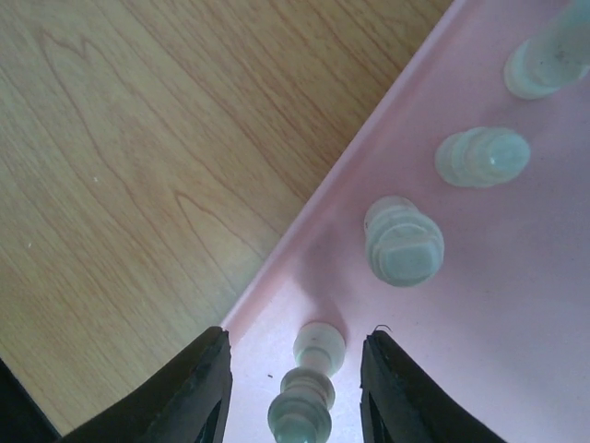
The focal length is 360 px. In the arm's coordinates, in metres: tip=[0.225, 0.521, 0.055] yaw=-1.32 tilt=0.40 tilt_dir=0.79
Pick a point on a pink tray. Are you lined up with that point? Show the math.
Pink tray: at (496, 327)
Spot straight below the gripper: (320, 306)
Offset right in the image ≈ 0.058 m
Offset up in the image ≈ -0.003 m
Image right, in the arm's axes = (cos(yaw), sin(yaw)) = (cos(-1.32), sin(-1.32)) = (0.248, -0.969)
Image up, in the arm's axes = (-sin(yaw), cos(yaw)) = (0.969, 0.248)
Move = offset right * image right + offset up * image up = 0.058 * (0.248, -0.969) + (-0.003) * (0.969, 0.248) = (0.011, -0.057) m
Target = tip + move = (0.225, 0.521) + (0.011, -0.057) = (0.236, 0.464) m
Distance to move = sqrt(0.011^2 + (-0.057)^2) = 0.058 m
Lined up (within 0.02 m)? 0.058 >= 0.02, so no
